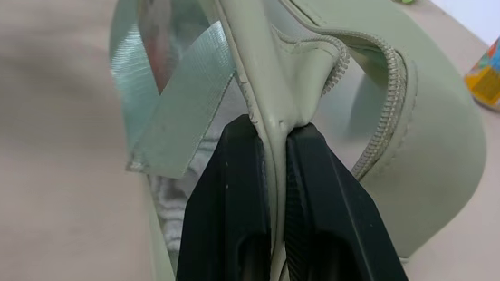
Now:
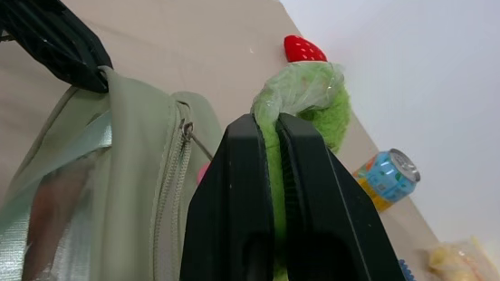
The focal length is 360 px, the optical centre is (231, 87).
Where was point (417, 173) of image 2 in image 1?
out of view
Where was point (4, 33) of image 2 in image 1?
moved
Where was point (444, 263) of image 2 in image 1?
out of view
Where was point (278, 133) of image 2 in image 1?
on the gripper
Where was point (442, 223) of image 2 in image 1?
out of view
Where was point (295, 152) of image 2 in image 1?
on the gripper
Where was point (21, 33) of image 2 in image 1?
moved
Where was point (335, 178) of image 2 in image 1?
on the gripper
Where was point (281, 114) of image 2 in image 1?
on the gripper
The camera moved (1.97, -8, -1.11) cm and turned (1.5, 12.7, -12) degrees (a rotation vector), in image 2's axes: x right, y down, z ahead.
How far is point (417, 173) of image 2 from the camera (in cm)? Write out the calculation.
Same point in image 1: out of view, so can't triangulate
Depth ≈ 46.2 cm
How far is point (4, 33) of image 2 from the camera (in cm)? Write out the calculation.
Same point in image 1: it moved, so can't triangulate
Depth ≈ 20.0 cm
